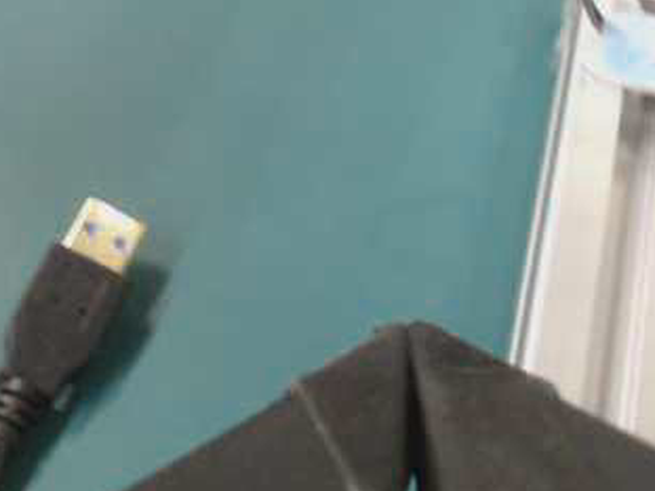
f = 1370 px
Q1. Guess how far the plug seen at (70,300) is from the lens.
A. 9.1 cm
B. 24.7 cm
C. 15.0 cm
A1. B. 24.7 cm

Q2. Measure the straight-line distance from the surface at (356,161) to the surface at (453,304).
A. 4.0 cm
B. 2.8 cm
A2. A. 4.0 cm

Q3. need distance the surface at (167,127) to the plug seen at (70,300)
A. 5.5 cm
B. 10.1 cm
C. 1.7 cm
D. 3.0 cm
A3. A. 5.5 cm

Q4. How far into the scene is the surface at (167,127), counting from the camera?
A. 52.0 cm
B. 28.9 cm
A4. B. 28.9 cm

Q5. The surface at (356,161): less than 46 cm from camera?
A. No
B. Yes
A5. B. Yes

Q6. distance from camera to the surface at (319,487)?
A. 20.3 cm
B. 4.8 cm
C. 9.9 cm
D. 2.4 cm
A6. C. 9.9 cm

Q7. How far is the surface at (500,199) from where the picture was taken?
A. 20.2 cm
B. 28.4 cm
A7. B. 28.4 cm

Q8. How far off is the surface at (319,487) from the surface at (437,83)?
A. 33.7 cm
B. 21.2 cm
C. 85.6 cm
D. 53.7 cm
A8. B. 21.2 cm

